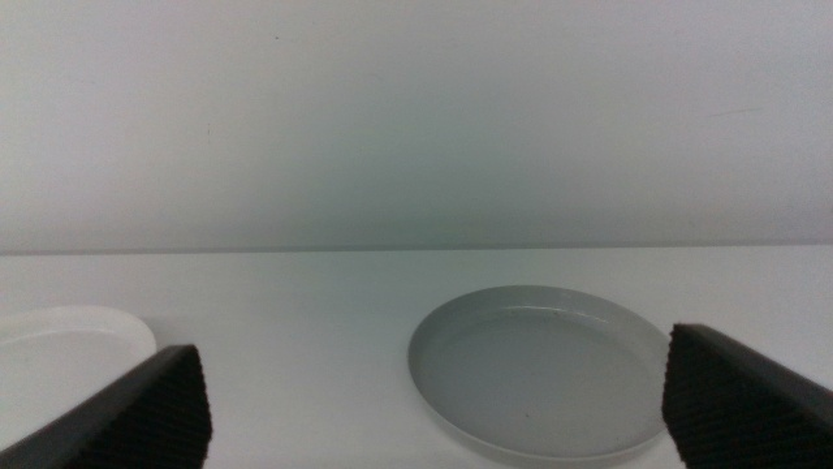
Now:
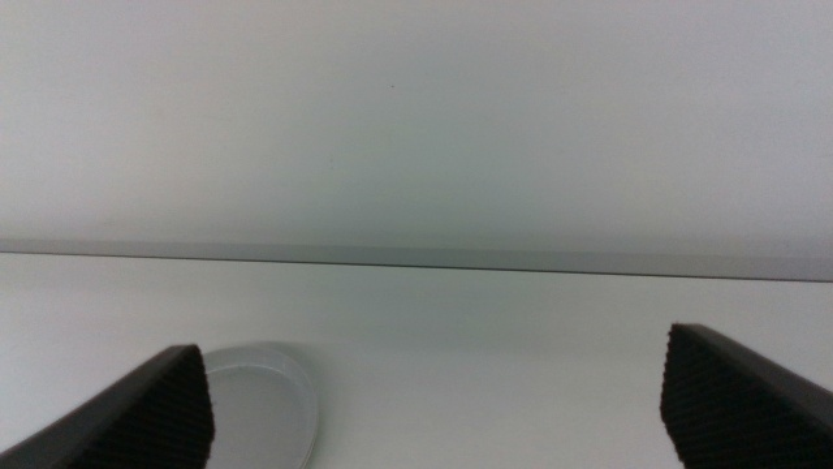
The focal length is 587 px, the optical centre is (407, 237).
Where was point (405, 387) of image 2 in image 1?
[266, 349]
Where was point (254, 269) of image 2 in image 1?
[96, 255]
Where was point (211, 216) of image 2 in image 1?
[52, 205]
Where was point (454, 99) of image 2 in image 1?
[336, 58]
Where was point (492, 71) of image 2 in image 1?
[374, 26]
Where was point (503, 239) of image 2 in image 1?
[391, 231]
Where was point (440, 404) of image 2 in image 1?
[308, 361]
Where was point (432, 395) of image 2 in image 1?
[299, 354]
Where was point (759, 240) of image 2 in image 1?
[649, 229]
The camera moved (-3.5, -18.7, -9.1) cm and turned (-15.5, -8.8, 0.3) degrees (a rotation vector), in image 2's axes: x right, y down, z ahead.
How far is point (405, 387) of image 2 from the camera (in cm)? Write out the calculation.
In image 1: (266, 349)
Lens distortion: small
Without the rotation = (266, 349) rotated by (15.5, 8.8, -0.3) degrees = (361, 188)
Parallax in y = 188 − 387 = -199 px
Pixels from centre = 188 − 237 = -49 px
Depth = (focal length × move down − pixels from centre × move ahead) / parallax = (587 × (-18.7) − (-49) × (-9.1)) / (-199) = (-10976.9 − 445.9) / (-199) = -11422.8 / (-199) = 57.4 cm
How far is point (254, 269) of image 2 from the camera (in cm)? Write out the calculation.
In image 1: (96, 255)
Lens distortion: small
Without the rotation = (96, 255) rotated by (15.5, 8.8, -0.3) degrees = (197, 99)
Parallax in y = 99 − 269 = -170 px
Pixels from centre = 99 − 237 = -138 px
Depth = (focal length × move down − pixels from centre × move ahead) / parallax = (587 × (-18.7) − (-138) × (-9.1)) / (-170) = (-10976.9 − 1255.8) / (-170) = -12232.7 / (-170) = 72.0 cm
